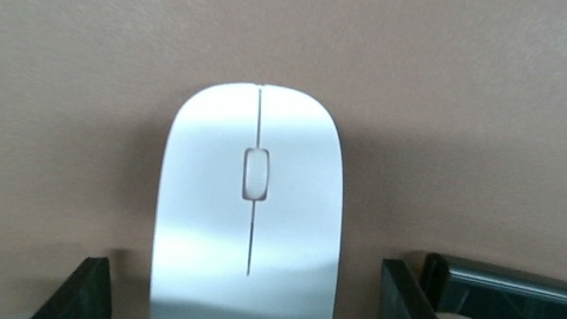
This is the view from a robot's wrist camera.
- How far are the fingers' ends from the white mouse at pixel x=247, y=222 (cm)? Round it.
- 3cm
